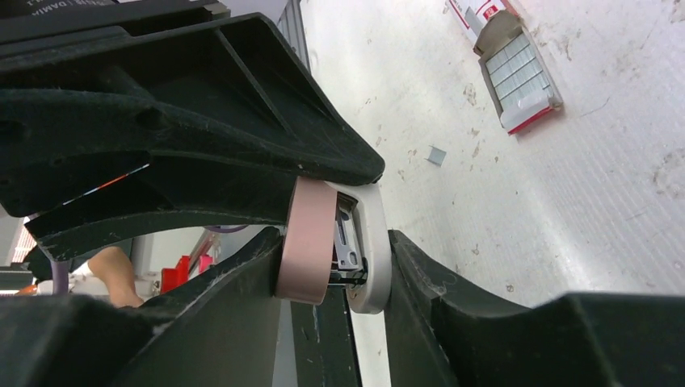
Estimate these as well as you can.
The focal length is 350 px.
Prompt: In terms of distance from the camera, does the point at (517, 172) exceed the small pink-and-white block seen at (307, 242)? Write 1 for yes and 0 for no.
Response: 1

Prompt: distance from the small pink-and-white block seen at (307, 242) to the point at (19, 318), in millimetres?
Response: Somewhere around 84 millimetres.

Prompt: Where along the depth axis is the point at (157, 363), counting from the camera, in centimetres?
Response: Looks like 4.9 centimetres.

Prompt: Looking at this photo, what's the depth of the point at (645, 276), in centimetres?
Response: About 18.1 centimetres.

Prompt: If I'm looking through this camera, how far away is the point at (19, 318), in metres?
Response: Approximately 0.032 metres.

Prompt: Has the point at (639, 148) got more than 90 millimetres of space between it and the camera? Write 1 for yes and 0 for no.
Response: 1

